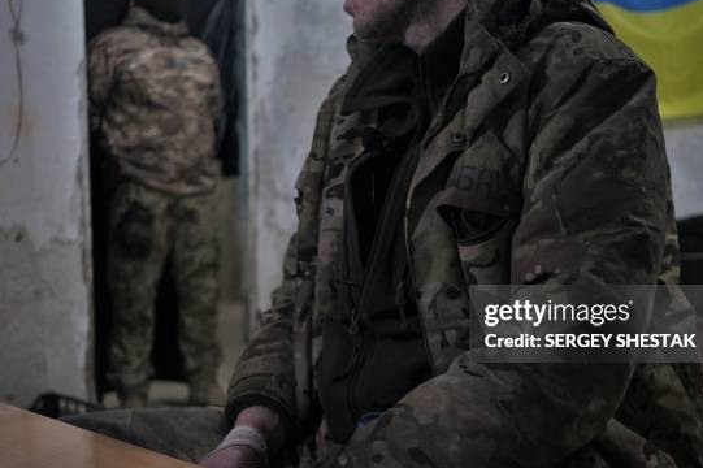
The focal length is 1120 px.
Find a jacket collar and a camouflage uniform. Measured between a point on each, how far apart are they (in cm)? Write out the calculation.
Jacket collar: pixel (153, 24), depth ≈ 403.6 cm
Camouflage uniform: pixel (159, 186), depth ≈ 404.5 cm
Gap in the image plane ≈ 58.5 cm
Depth gap = 404.5 − 403.6 = 0.9 cm
Straight-line distance = √(gap in the image plane² + depth gap²) = √(58.5² + 0.9²) = 58.5 cm
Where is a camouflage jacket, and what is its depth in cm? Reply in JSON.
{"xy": [156, 103], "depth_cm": 401.7}
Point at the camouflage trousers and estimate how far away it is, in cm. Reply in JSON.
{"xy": [144, 268], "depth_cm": 402.6}
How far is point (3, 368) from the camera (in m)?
3.54
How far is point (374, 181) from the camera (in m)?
2.44
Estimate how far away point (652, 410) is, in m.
2.25
